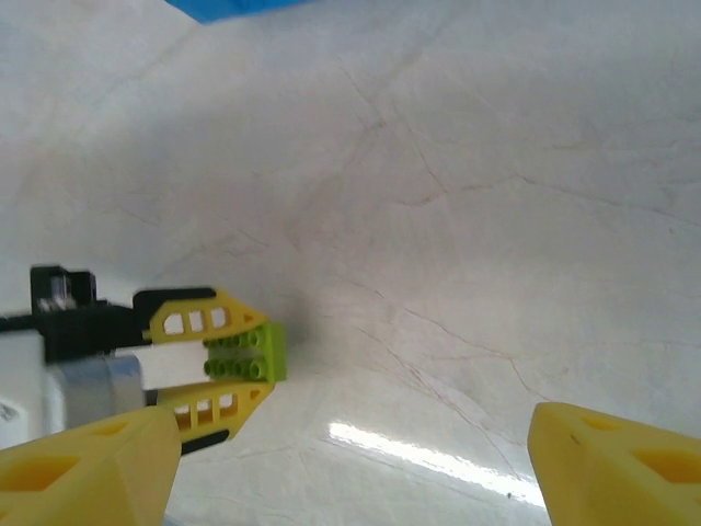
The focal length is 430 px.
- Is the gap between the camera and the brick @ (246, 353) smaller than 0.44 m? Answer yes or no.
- yes
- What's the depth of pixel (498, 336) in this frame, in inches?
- 8 in
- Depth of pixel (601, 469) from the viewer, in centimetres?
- 7 cm
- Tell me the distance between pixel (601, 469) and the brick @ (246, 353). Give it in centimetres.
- 19 cm
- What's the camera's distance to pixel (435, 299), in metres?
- 0.22 m
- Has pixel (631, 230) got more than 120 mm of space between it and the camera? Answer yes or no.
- yes
